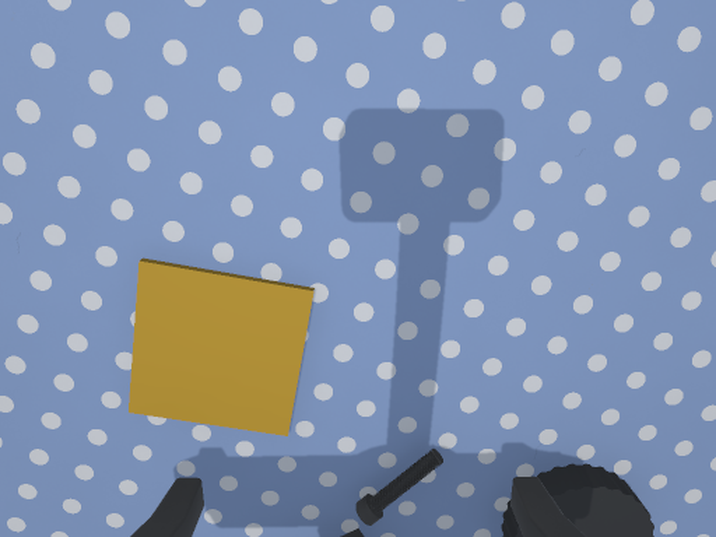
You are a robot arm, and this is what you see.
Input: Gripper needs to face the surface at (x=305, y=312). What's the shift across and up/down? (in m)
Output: left by 0.016 metres; up by 0.055 metres
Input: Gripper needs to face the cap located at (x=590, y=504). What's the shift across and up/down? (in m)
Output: right by 0.081 metres; down by 0.015 metres
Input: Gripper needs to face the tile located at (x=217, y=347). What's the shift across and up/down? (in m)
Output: left by 0.045 metres; up by 0.043 metres
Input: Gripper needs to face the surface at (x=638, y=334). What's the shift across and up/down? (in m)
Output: right by 0.094 metres; up by 0.044 metres
